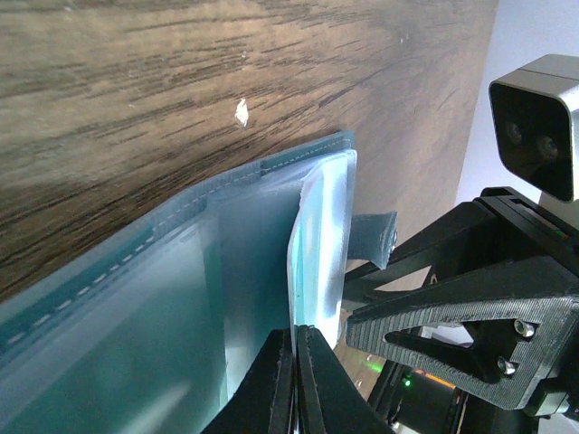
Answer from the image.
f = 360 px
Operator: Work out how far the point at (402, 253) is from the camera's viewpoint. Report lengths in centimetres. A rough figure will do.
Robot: 16 cm
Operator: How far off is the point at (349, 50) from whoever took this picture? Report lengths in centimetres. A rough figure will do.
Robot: 13 cm
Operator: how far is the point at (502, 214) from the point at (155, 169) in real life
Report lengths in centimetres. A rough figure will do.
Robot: 15 cm
